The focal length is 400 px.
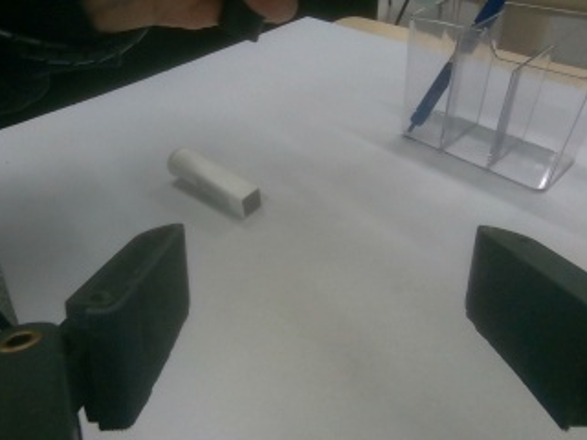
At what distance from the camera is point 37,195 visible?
1.115ft

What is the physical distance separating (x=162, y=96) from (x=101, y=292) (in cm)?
43.5

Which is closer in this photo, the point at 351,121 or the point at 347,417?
the point at 347,417

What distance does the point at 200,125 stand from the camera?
40.1 cm

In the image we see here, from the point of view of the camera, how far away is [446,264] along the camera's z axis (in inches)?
9.72

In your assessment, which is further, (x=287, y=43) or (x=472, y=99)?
(x=287, y=43)

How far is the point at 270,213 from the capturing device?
296 millimetres

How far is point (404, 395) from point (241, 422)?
0.080 metres

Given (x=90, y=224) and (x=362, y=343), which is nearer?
(x=362, y=343)

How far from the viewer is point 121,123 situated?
0.420 meters

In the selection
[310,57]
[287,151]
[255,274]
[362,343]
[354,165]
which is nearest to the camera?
[362,343]

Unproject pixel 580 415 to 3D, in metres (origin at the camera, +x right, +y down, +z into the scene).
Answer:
(0.050, 0.034, 0.070)

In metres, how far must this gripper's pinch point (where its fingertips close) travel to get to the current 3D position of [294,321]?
0.127

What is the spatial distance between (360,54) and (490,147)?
0.261m

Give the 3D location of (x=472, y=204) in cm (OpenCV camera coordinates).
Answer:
(12.8, -1.1, 28.5)

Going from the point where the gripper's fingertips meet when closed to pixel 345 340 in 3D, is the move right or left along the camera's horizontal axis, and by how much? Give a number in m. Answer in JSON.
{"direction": "right", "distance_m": 0.020}

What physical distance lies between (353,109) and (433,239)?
7.32 inches

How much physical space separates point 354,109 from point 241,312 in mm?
250

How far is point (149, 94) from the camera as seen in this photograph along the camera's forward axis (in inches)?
18.31

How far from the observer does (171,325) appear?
0.287 ft

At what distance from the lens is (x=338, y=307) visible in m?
0.232

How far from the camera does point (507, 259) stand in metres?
0.085

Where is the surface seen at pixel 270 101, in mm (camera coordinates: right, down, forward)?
(-24, -126, 425)

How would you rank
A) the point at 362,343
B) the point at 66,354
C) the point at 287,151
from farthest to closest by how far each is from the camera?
the point at 287,151, the point at 362,343, the point at 66,354

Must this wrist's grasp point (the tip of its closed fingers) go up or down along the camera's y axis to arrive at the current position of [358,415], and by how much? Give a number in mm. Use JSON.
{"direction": "down", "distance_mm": 86}

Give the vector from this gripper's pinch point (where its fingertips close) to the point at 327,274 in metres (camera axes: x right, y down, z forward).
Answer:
(0.013, 0.027, 0.138)

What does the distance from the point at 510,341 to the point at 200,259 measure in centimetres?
21.4
